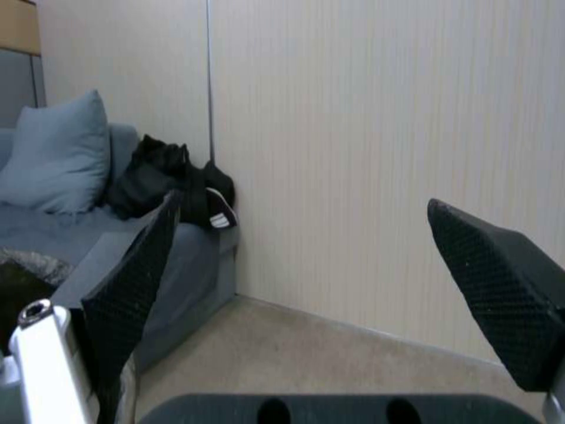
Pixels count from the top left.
What's the 3D distance the spot at (218, 35) to the spot at (311, 334)? Answer in a sentence.
The spot at (218, 35) and the spot at (311, 334) sit about 0.880 metres from each other.
What's the 3D distance the spot at (384, 221) to the spot at (231, 328)? Answer in a sentence.
The spot at (384, 221) and the spot at (231, 328) sit about 0.579 metres from each other.
What's the 3D distance the spot at (270, 274) to the spot at (326, 191)? Answer in a sentence.
The spot at (270, 274) and the spot at (326, 191) sit about 0.338 metres from each other.
Which one's further back, the spot at (384, 221) or the spot at (218, 35)? Answer in a sentence.
Comparing the spot at (384, 221) with the spot at (218, 35), the object at greater depth is the spot at (218, 35).
Need depth of the spot at (270, 274) from the camera. Answer in a sentence.
The spot at (270, 274) appears at a camera distance of 1.120 metres.
I want to know how far the spot at (231, 328) is from the camera. Answer in a sentence.
The spot at (231, 328) has a depth from the camera of 1.002 metres.
Out of the spot at (59, 42) and the spot at (311, 334), which one is the farther away? Answer in a sentence.
Of the two, the spot at (59, 42) and the spot at (311, 334), the farther is the spot at (59, 42).
Depth to the spot at (326, 191), please. Answer in a sentence.
From where the picture was taken, the spot at (326, 191) is about 0.973 metres away.
